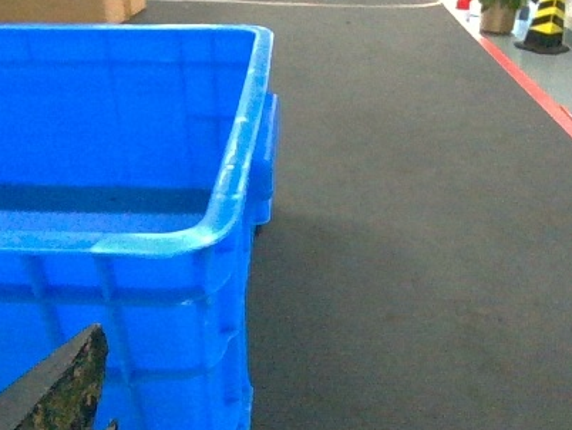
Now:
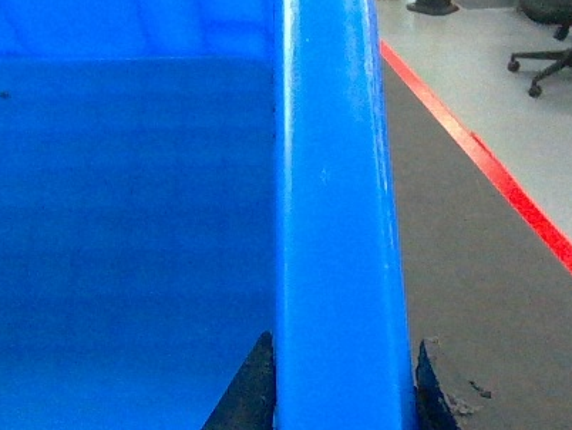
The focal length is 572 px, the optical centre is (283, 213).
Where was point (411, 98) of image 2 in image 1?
[510, 79]
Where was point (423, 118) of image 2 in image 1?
[519, 94]
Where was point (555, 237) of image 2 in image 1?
out of view
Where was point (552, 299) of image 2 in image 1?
out of view
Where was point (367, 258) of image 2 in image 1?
moved
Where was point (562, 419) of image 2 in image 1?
out of view
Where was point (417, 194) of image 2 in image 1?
[506, 142]
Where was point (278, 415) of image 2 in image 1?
on the gripper
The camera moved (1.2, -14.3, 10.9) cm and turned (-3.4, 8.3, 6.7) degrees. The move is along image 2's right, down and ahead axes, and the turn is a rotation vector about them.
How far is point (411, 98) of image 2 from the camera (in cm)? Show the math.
In image 1: (510, 79)
Lens distortion: small
With the camera's turn undone = (510, 79) rotated by (3.4, -8.3, -6.7) degrees = (403, 29)
Shift in y = 29 − 98 = -69 px
Pixels from centre = 29 − 213 = -184 px
Depth = (focal length × move down − pixels from centre × move ahead) / shift = (572 × (-14.3) − (-184) × 10.9) / (-69) = (-8179.6 − (-2005.6)) / (-69) = -6174 / (-69) = 89.5 cm
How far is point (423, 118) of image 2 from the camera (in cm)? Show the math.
In image 1: (519, 94)
Lens distortion: small
With the camera's turn undone = (519, 94) rotated by (3.4, -8.3, -6.7) degrees = (413, 43)
Shift in y = 43 − 118 = -75 px
Pixels from centre = 43 − 213 = -170 px
Depth = (focal length × move down − pixels from centre × move ahead) / shift = (572 × (-14.3) − (-170) × 10.9) / (-75) = (-8179.6 − (-1853)) / (-75) = -6326.6 / (-75) = 84.4 cm
